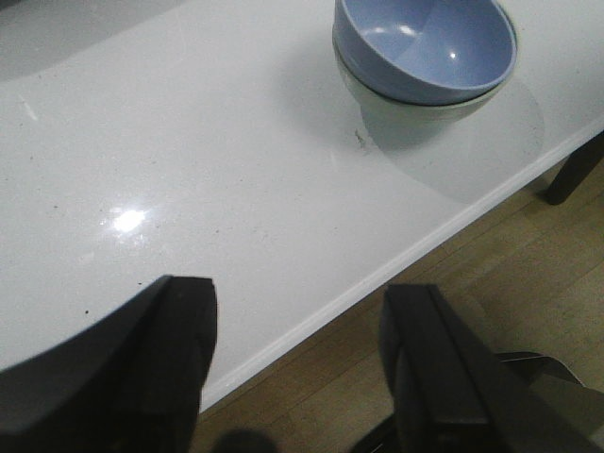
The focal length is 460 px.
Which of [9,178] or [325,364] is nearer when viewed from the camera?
[9,178]

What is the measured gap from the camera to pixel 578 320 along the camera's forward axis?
1.019 m

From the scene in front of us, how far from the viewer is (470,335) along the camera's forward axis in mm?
93

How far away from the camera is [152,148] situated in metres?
0.367

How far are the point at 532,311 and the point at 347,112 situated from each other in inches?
33.98

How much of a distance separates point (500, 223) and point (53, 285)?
1.030 m

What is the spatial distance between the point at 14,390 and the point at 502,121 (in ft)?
1.223

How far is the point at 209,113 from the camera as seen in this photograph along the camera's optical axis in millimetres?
381

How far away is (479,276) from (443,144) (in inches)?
31.29

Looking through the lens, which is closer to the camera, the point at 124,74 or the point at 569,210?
the point at 124,74

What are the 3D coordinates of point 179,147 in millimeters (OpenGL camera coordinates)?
(-97, 46, -367)

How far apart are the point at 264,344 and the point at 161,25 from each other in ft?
0.993

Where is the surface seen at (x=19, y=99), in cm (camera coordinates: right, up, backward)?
(-23.9, 8.9, -39.4)

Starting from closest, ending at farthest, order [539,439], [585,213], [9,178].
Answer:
[539,439] → [9,178] → [585,213]

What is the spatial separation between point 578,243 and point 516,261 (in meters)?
0.156

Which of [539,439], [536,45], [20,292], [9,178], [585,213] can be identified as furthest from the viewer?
[585,213]

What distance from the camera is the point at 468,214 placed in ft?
1.100

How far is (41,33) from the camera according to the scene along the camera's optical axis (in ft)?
1.403

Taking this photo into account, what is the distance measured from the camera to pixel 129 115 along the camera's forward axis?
38.2cm

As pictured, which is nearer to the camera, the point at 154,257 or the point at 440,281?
the point at 154,257

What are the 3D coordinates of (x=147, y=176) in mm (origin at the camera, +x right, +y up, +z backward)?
(-119, 23, -357)

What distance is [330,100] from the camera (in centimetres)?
38.3

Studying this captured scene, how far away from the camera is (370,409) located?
0.995 metres
